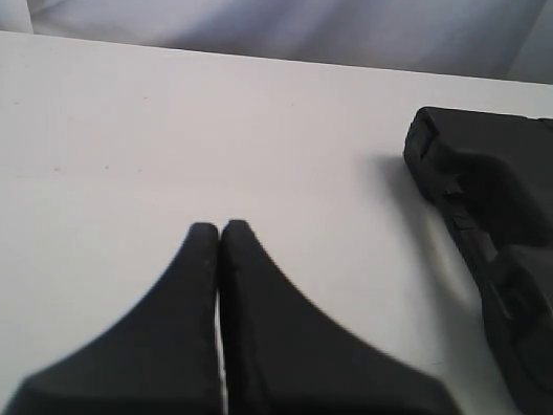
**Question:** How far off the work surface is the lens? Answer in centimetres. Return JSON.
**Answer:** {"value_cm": 27.1}

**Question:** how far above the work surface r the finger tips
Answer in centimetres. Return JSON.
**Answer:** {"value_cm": 18.0}

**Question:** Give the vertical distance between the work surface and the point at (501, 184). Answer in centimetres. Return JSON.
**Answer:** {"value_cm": 5.0}

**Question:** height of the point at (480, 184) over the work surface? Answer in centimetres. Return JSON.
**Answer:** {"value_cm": 3.8}

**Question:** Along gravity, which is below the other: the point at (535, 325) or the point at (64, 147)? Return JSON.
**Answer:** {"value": "point at (64, 147)"}

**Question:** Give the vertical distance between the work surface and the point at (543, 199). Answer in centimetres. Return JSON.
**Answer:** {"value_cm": 5.9}

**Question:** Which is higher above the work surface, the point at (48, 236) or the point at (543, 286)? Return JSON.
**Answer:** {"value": "point at (543, 286)"}

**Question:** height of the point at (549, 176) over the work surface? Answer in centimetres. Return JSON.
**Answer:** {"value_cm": 5.9}

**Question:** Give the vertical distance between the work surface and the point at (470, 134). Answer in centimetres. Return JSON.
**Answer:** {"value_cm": 5.7}

